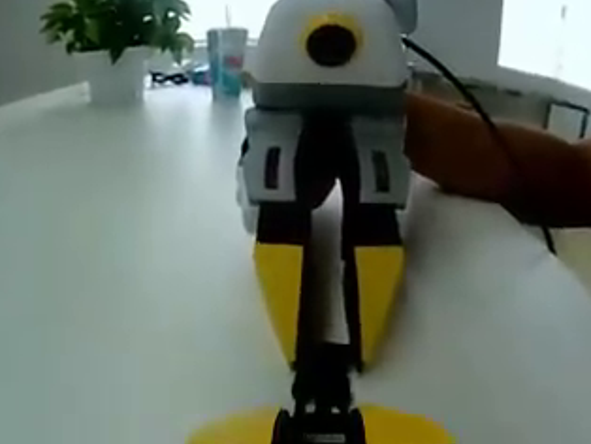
Need depth of the spot at <516, 318> from the camera. I need it in cm. Answer in a sentence. Answer: The camera's distance to the spot at <516, 318> comes out to 18.5 centimetres.
Length of the straight line joining the spot at <516, 318> and the spot at <475, 332>, in cm? Answer in a sentence. Answer: The distance from the spot at <516, 318> to the spot at <475, 332> is 3.2 centimetres.
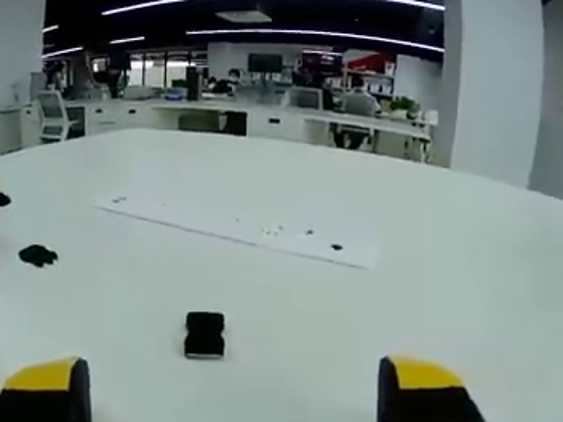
Need depth of the spot at <23, 229> from the camera. I need it in cm. Answer in a sentence. Answer: The camera's distance to the spot at <23, 229> comes out to 24.8 centimetres.
Length of the straight line joining the spot at <223, 261> and the spot at <274, 205>, in cm? Answer in a sentence. Answer: The distance from the spot at <223, 261> to the spot at <274, 205> is 13.3 centimetres.
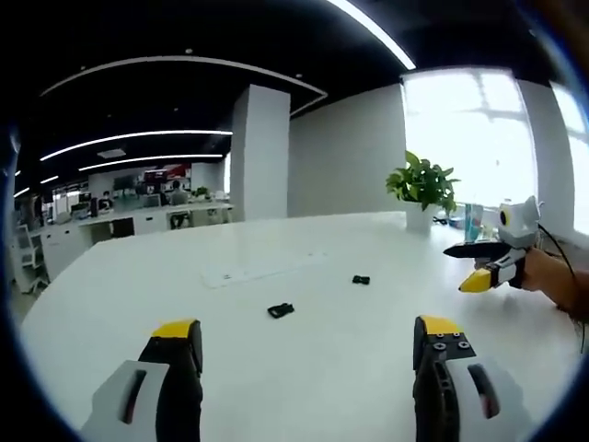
Need depth of the spot at <255, 98> from the camera. I need it in cm. Answer in a sentence. Answer: The camera's distance to the spot at <255, 98> comes out to 228.6 centimetres.
Length of the straight line joining the spot at <297, 326> and the spot at <209, 195>, in cm? Answer in a sentence. Answer: The distance from the spot at <297, 326> to the spot at <209, 195> is 412.0 centimetres.
